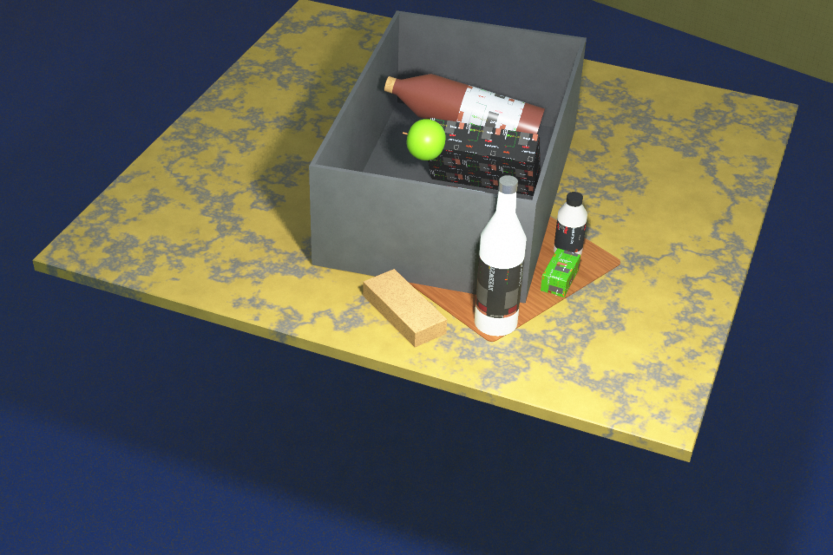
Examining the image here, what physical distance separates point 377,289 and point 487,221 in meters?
0.232

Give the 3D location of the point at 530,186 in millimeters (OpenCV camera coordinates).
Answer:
(223, -179, 2505)

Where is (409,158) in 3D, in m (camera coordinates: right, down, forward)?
(-0.015, -0.246, 2.641)

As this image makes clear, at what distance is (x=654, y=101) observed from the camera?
9.367 ft

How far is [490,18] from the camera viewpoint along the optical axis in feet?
16.079

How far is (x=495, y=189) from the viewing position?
256.1cm

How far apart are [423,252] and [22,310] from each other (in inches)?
64.98

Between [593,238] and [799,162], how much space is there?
1986mm

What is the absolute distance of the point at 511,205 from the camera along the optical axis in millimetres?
2081

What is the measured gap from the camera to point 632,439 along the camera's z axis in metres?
2.062

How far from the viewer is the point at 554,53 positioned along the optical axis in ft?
8.666

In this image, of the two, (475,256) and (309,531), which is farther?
(309,531)

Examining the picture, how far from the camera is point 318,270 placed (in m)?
2.356

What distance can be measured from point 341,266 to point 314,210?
128 mm

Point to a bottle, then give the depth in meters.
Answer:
(571, 225), 2.348 meters

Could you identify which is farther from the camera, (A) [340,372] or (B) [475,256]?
(A) [340,372]

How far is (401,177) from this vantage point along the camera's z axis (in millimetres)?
2586

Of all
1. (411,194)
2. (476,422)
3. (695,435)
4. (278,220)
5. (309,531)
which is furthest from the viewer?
(476,422)
